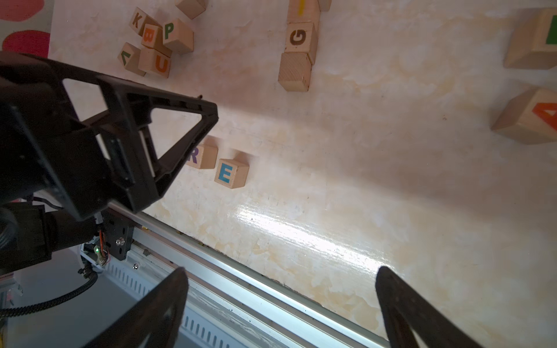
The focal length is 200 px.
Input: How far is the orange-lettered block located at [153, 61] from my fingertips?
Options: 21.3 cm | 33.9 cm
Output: 33.9 cm
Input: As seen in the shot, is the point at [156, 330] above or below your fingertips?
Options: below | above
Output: below
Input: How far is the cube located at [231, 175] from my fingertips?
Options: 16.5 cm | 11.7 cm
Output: 16.5 cm
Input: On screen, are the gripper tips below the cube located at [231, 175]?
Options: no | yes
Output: yes
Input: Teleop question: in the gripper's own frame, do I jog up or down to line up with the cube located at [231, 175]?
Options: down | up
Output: down
